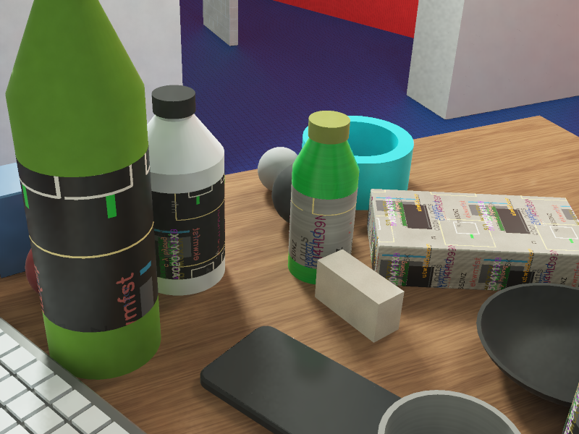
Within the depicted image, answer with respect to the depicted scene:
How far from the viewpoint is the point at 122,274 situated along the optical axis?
0.450 m

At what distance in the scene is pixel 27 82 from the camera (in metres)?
0.389

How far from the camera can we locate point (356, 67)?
108.26 inches

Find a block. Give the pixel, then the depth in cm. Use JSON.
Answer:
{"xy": [359, 295], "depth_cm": 52.3}

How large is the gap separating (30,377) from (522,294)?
1.135 feet

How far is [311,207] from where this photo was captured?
547 mm

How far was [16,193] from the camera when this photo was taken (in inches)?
21.51

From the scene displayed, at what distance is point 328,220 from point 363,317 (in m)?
0.077

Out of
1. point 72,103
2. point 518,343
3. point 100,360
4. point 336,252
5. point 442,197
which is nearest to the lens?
point 72,103

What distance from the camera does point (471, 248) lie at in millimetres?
567

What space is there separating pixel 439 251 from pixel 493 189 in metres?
0.190

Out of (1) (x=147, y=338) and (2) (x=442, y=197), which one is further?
(2) (x=442, y=197)

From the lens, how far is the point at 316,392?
471 mm

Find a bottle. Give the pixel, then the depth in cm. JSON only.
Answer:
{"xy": [185, 194], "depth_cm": 51.9}

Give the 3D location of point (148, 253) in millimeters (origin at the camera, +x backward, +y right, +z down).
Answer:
(-464, -88, 23)

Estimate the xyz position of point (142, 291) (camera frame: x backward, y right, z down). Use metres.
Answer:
(-0.470, -0.093, 0.047)

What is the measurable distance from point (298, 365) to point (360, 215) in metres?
0.216

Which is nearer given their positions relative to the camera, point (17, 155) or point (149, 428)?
point (17, 155)

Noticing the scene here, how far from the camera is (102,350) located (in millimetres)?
472
